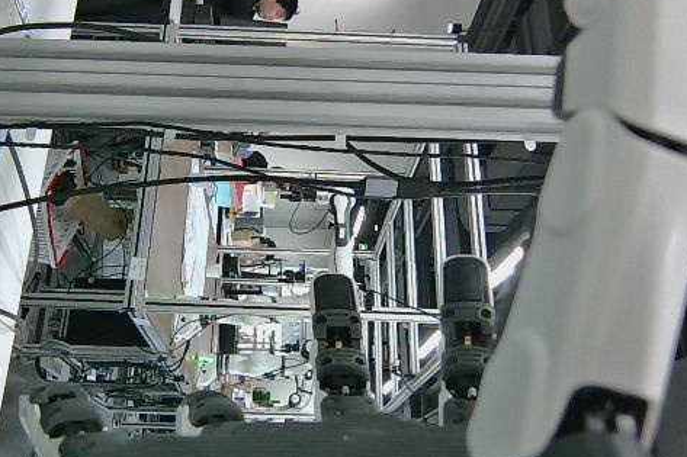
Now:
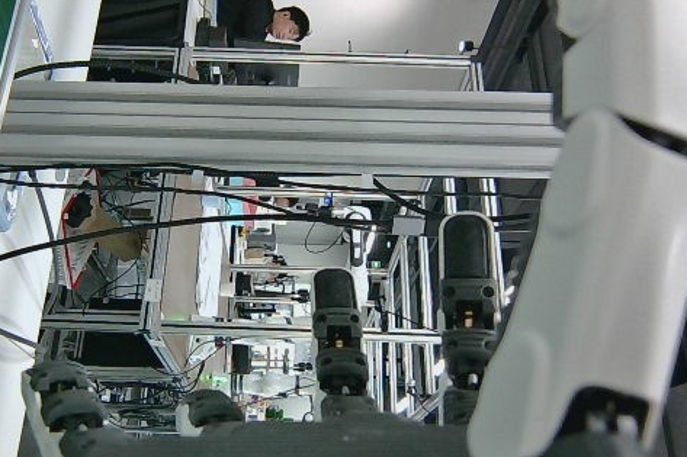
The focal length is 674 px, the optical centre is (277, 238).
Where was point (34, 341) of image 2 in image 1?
[14, 314]
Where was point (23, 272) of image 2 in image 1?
[2, 244]
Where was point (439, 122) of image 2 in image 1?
[412, 83]
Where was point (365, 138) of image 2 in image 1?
[337, 98]
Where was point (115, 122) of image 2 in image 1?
[86, 80]
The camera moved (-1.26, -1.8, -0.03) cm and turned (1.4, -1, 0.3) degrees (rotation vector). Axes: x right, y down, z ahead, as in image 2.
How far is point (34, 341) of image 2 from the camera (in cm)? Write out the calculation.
Same point in image 1: (14, 314)
Lens distortion: small
Corrected for the turn = (14, 314) rotated by (-1.4, 1, -0.3) degrees = (27, 332)
Disparity in y = 332 - 341 = -9 px, too small to triangulate
Depth ~ 117.8 cm
